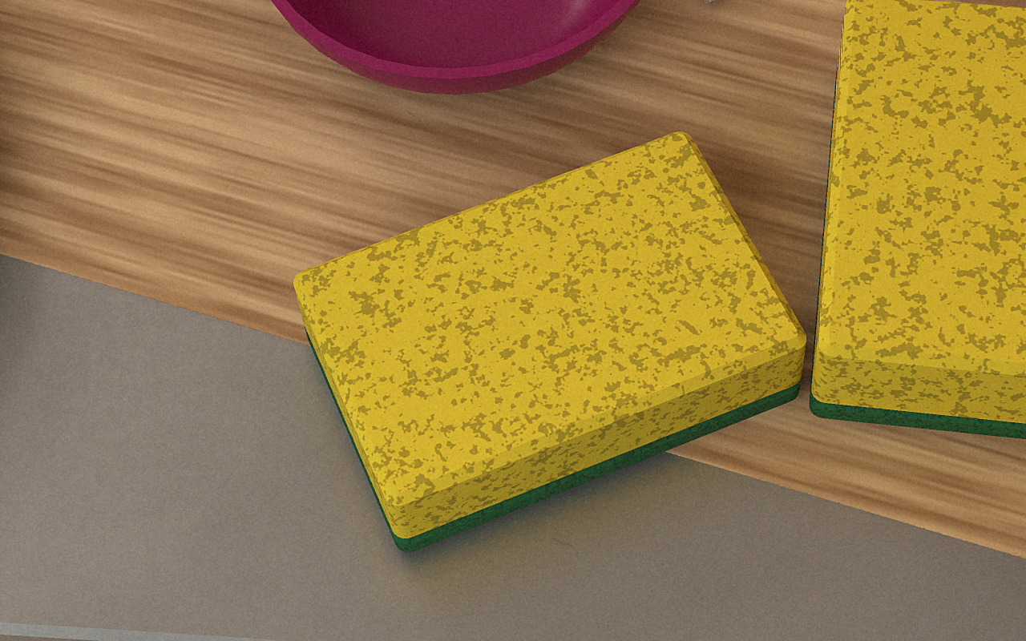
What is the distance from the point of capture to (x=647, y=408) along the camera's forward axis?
0.433m

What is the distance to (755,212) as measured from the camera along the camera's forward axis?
0.486 m

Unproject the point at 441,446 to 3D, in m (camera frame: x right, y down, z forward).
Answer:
(-0.015, 0.026, 0.429)

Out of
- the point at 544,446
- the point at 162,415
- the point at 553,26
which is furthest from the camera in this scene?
the point at 553,26

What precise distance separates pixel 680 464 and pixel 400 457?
6.5 centimetres

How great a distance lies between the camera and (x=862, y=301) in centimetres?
43.7

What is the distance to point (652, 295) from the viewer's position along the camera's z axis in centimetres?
44.5

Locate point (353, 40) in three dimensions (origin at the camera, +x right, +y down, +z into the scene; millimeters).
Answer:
(-39, -69, 507)

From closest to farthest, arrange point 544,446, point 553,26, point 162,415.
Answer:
point 544,446, point 162,415, point 553,26

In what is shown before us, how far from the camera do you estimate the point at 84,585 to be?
0.445 meters

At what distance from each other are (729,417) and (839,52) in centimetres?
9.9

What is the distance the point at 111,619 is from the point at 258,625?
32 mm

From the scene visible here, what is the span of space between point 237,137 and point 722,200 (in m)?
0.124

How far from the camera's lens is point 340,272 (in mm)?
452

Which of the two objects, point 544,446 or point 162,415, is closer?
point 544,446

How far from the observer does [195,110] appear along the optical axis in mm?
509

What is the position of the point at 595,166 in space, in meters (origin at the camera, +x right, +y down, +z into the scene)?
(0.019, -0.035, 0.463)

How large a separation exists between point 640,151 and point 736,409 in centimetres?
6.2

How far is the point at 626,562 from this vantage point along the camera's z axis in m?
0.442

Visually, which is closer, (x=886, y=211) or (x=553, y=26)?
(x=886, y=211)

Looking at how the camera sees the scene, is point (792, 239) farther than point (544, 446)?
Yes

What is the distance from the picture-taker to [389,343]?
0.442 m

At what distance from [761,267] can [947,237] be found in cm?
4.0
